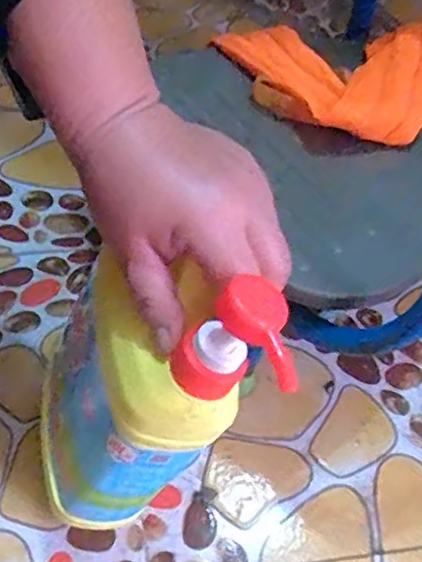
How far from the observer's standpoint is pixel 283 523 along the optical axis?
0.441 meters

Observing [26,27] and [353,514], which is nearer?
[26,27]

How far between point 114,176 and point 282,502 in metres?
0.277

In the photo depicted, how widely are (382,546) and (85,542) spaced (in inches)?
8.06

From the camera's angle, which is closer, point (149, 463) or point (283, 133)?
point (149, 463)

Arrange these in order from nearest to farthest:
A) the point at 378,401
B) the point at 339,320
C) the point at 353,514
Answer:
the point at 339,320, the point at 353,514, the point at 378,401

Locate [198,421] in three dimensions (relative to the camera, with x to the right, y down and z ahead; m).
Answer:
(-0.006, 0.067, 0.297)

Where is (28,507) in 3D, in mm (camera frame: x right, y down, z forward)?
(-128, 159, 430)

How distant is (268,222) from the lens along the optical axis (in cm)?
30.0

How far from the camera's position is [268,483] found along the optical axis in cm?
45.7

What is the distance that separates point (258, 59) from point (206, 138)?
219 millimetres

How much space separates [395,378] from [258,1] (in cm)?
55.5

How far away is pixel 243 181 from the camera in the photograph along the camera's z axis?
305 mm

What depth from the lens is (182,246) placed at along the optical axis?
0.938ft

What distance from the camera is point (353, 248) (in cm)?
40.7

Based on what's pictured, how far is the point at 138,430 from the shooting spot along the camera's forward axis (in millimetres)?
302

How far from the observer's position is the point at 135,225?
11.46 inches

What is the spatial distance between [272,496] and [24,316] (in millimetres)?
253

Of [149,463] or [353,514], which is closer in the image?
[149,463]

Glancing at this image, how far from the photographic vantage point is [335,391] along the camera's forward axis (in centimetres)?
50.5

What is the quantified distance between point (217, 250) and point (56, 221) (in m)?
0.355

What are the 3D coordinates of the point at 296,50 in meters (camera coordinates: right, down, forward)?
(0.068, -0.183, 0.516)

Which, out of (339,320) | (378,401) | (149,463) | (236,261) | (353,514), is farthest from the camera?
(378,401)
